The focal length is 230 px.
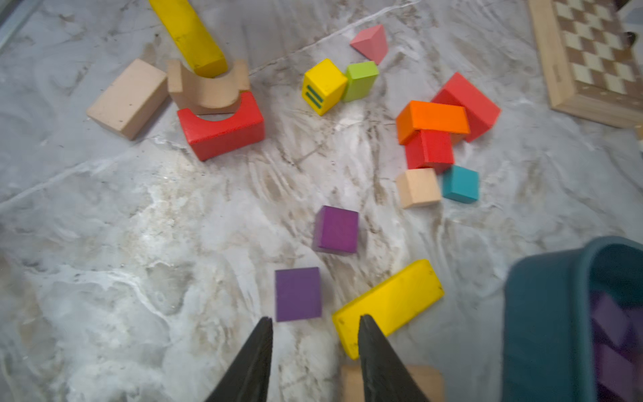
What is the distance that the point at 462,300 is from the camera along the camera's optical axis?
199 millimetres

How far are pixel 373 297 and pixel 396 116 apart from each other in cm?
17.2

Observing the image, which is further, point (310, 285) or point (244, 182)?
point (244, 182)

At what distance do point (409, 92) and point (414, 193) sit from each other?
121 mm

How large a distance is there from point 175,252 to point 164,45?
180 millimetres

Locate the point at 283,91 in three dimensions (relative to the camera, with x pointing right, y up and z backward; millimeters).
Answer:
(-33, 98, -220)

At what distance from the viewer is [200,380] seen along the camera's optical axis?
14.9cm

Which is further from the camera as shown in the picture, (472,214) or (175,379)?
(472,214)

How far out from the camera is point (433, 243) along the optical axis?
0.683 feet

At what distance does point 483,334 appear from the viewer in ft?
0.638

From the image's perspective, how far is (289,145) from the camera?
206 millimetres

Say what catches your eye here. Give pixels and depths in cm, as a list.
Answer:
- long yellow bar (389, 302): 17.1 cm
- storage bin (543, 313): 16.9 cm

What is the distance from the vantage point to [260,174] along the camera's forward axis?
194 mm

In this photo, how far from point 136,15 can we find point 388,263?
12.44 inches

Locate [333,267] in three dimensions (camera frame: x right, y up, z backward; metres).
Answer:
(0.014, -0.052, -0.185)

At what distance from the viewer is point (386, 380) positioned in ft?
0.206

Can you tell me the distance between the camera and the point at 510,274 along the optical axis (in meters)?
0.209

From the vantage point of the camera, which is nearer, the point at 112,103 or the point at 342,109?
the point at 112,103
